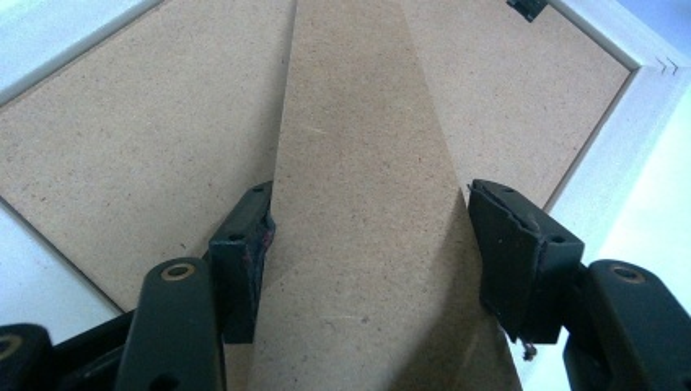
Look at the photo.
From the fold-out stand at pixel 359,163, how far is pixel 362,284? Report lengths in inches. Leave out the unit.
1.3
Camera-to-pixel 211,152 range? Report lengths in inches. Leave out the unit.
5.2
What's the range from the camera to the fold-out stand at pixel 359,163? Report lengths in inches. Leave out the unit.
3.7
